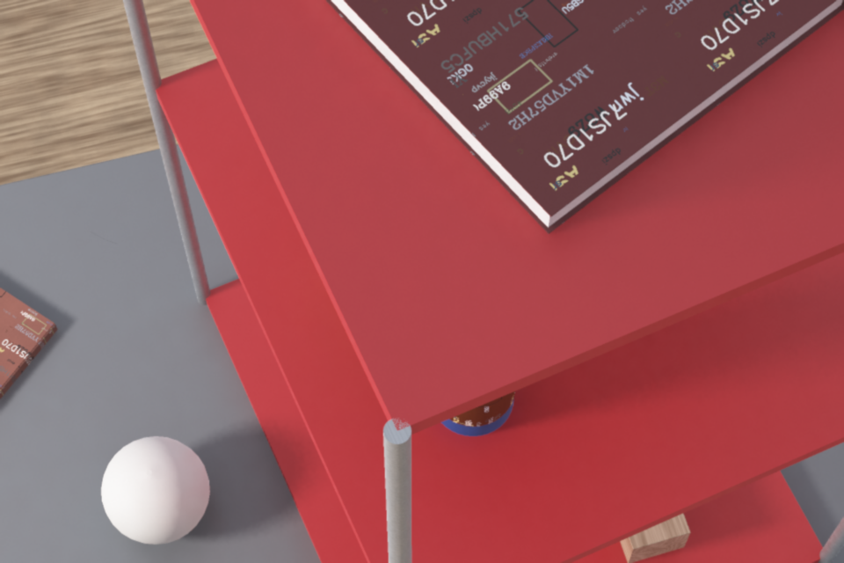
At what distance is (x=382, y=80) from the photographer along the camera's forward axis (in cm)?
76.2

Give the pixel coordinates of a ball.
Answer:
(156, 490)

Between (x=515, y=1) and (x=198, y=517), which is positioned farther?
(x=198, y=517)

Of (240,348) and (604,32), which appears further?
(240,348)

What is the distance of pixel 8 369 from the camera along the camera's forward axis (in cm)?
133.6

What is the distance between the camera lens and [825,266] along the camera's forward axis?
3.446 feet

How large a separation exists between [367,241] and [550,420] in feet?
1.006

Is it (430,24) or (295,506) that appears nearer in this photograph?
(430,24)

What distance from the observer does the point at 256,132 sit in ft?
2.467

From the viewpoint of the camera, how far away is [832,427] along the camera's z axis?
101.1 cm

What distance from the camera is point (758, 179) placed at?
744 millimetres

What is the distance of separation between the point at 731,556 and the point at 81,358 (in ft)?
1.548

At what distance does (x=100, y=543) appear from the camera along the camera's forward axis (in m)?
1.295

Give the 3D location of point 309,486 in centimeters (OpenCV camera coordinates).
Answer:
(-7.7, 13.9, 130.1)

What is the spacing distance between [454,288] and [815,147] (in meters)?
0.155

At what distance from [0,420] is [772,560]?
1.766 feet

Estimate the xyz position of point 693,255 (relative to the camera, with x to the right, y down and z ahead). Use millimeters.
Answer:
(104, -10, 730)

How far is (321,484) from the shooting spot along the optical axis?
130.2cm
